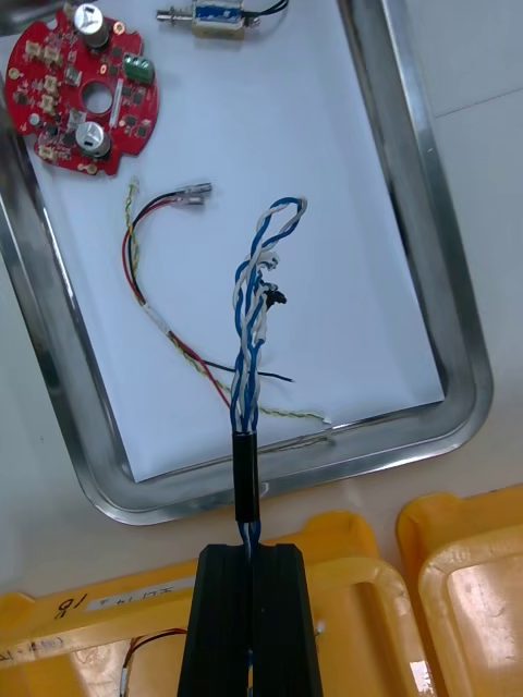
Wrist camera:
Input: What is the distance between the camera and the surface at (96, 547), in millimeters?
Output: About 308 millimeters
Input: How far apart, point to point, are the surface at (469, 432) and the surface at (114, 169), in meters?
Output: About 0.268 meters
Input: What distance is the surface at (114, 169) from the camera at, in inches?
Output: About 10.5 inches
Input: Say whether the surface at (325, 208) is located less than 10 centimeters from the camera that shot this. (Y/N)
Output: N
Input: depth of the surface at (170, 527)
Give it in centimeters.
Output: About 30.3 centimeters
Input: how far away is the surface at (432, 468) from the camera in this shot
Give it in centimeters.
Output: About 28.7 centimeters
